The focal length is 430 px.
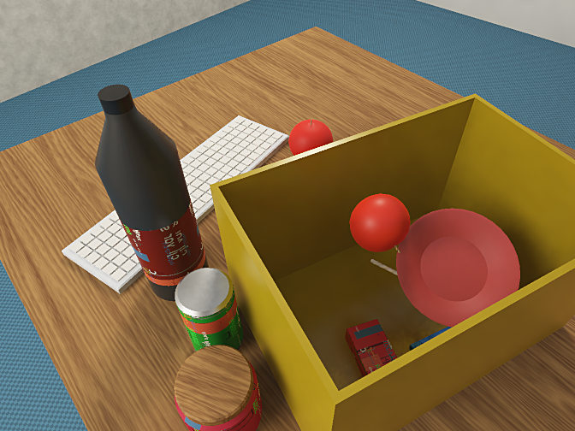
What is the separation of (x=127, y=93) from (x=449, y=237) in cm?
40.0

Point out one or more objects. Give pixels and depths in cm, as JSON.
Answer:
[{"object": "plate", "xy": [456, 265], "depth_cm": 52.0}, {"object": "bottle", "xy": [148, 192], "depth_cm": 46.9}, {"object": "can", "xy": [210, 309], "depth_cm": 47.4}, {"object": "jar", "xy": [218, 391], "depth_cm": 43.9}]

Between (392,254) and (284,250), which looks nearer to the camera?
(284,250)

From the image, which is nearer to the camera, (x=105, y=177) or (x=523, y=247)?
(x=105, y=177)

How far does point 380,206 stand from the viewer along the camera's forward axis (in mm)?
484

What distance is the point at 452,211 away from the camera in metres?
0.53

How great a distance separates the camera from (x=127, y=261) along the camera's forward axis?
65.4 centimetres

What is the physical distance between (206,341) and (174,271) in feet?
0.36

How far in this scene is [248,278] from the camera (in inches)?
17.81

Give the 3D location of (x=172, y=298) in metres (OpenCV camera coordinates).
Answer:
(-0.164, 0.119, 0.619)

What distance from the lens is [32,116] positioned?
242.7 cm

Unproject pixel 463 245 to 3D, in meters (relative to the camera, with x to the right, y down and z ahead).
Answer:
(0.218, 0.038, 0.526)

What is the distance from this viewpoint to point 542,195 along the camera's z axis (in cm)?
52.8

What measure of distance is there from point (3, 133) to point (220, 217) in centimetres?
237.0

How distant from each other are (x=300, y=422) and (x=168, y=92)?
2.588 ft

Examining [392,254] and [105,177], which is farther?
[392,254]

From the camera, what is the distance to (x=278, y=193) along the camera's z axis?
0.52m

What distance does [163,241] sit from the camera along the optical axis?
1.733 feet
